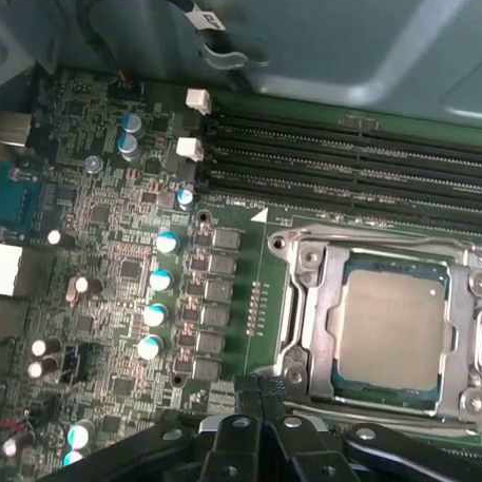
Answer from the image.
(1) What's the cpu at [391, 327]'s width (inches)? Leave out the unit.
Solution: 1.8
(2) Where along the depth axis is the cpu at [391, 327], counting from the camera (inches)? Leave out the unit.
Solution: 6.4
